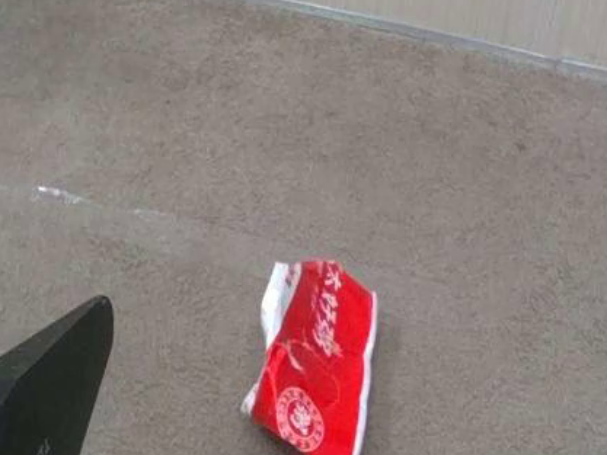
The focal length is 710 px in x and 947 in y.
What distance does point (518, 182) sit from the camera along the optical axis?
794mm

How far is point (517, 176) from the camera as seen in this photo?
0.803m

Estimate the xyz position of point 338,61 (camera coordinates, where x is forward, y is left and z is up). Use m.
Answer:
(0.932, -0.048, 0.159)

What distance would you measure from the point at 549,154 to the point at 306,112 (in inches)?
11.49

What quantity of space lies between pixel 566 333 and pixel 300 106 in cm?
37.2

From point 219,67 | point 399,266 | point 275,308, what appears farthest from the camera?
point 219,67

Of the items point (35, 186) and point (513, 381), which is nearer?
point (513, 381)

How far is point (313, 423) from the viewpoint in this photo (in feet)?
1.658

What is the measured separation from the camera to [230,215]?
717 millimetres

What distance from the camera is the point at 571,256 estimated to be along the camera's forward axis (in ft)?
2.354

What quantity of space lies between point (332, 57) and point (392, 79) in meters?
0.082

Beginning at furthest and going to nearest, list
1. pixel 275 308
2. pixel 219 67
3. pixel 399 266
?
pixel 219 67 → pixel 399 266 → pixel 275 308

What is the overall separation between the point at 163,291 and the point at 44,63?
0.351 m

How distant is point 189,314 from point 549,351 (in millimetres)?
323

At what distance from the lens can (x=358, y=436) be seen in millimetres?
522

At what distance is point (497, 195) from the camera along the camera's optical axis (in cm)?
77.4

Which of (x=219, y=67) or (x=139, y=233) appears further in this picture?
(x=219, y=67)

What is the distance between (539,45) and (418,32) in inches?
6.62

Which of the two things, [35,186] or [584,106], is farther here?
[584,106]

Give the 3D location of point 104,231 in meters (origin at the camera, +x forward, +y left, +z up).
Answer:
(0.684, 0.186, -0.005)

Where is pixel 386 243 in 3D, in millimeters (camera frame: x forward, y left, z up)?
(708, -84, -13)

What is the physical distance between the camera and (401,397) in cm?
57.9

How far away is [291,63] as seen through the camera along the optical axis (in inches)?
36.07
